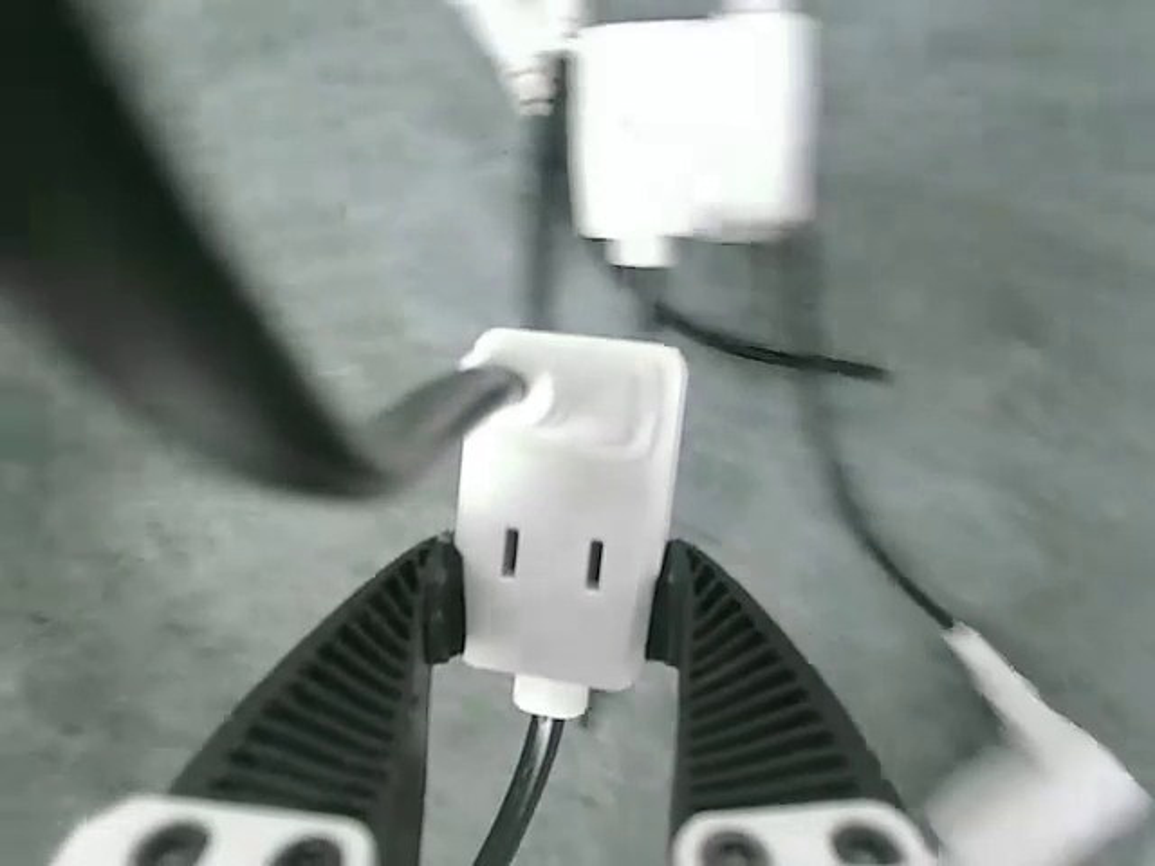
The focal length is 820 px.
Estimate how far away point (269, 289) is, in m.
0.237
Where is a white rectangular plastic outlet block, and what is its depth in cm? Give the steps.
Location: (567, 473)
Edge pixels: (543, 678), (578, 335)
Size in pixels = sqrt((578 - 543)^2 + (678 - 335)^2) = 345 px
True size ≈ 5.2 cm
Distance = focal length * true size / size in pixels = 820 * 5.2 / 345 = 12.4 cm
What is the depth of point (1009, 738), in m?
0.231
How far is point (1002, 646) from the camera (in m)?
0.243
